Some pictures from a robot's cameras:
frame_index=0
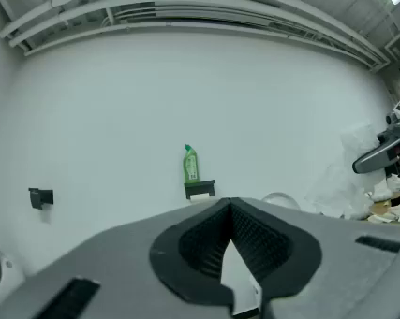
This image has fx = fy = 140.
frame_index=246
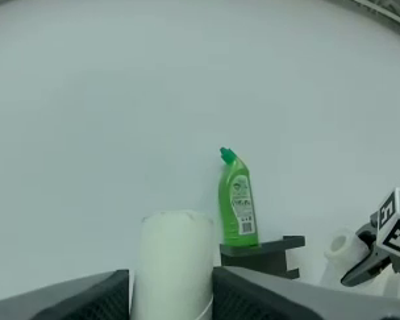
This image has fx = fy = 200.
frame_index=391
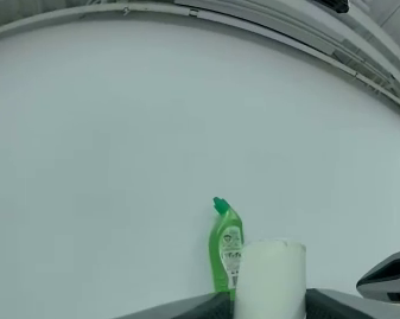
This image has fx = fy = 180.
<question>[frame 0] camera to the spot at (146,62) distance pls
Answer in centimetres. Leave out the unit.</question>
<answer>97.4</answer>
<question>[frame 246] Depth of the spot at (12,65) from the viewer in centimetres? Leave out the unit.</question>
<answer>54.3</answer>
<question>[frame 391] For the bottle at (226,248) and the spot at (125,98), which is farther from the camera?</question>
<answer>spot at (125,98)</answer>
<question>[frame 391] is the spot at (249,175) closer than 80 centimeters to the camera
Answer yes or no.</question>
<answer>Yes.</answer>
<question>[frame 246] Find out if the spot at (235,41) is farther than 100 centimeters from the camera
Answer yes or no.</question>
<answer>No.</answer>
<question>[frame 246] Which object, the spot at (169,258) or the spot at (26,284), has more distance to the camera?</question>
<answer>spot at (26,284)</answer>
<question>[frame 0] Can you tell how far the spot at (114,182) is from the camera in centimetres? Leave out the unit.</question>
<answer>86.3</answer>
